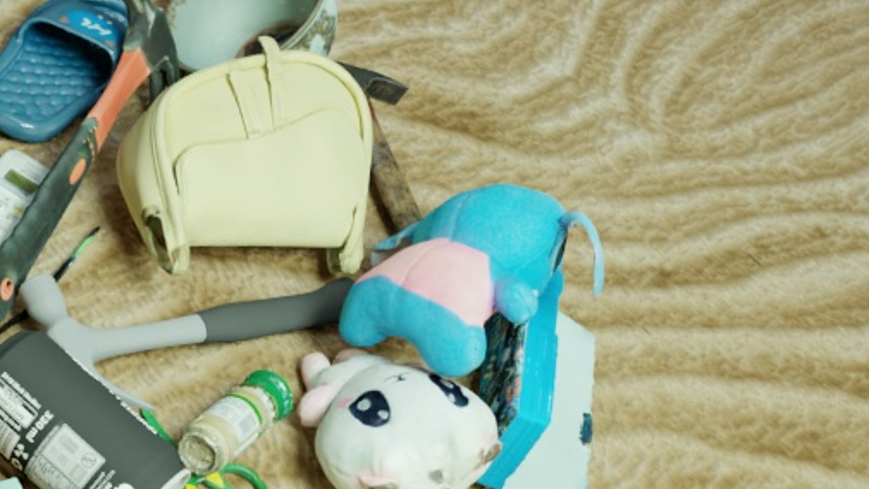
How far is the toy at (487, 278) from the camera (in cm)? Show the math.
Edge pixels: (363, 346), (578, 212)
True size: about 19.3 cm
Size in pixels = sqrt((578 - 363)^2 + (346 - 212)^2) = 253 px
Focal length: about 1580 px
Distance from the camera = focal length * true size / size in pixels = 1580 * 19.3 / 253 = 120.5 cm
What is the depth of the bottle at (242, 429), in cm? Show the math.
Edge pixels: (184, 464), (285, 380)
True size: about 9.3 cm
Size in pixels = sqrt((285 - 184)^2 + (464 - 380)^2) = 131 px
Distance from the camera = focal length * true size / size in pixels = 1580 * 9.3 / 131 = 112.2 cm
